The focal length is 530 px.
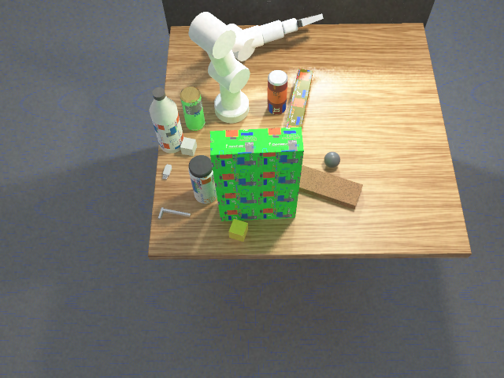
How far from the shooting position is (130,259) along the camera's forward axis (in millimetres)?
1991

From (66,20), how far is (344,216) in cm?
190.3

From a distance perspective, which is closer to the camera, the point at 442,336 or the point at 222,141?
the point at 222,141

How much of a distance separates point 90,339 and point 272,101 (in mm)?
1062

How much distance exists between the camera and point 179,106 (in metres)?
1.52

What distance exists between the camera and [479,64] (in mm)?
2414

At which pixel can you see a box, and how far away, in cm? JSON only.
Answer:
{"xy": [329, 187], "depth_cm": 136.1}

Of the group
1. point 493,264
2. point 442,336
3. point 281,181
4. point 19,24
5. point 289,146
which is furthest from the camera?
point 19,24

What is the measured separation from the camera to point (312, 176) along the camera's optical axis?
1378 mm

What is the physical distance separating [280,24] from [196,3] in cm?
27.5

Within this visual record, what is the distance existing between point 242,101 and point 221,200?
360 mm

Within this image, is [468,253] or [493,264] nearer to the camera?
[468,253]

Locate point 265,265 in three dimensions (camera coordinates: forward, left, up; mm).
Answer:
(1971, -51, -284)

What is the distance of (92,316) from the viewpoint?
1.89m

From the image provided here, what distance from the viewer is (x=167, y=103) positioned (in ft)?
4.24

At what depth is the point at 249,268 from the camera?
1.97 metres

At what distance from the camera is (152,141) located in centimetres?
224.3

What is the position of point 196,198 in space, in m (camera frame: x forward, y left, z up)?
(1.360, 0.142, -0.025)
